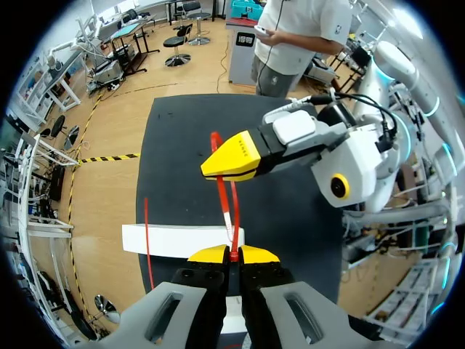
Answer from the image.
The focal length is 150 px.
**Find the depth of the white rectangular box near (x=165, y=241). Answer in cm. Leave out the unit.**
27.7

